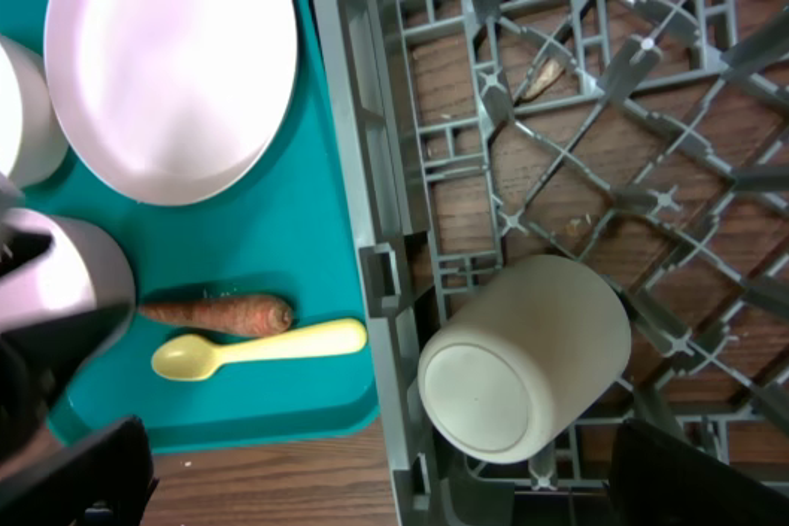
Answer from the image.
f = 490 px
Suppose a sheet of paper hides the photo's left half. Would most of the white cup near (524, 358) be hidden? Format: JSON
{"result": "no"}

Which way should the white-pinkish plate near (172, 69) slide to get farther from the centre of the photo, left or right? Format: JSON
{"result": "left"}

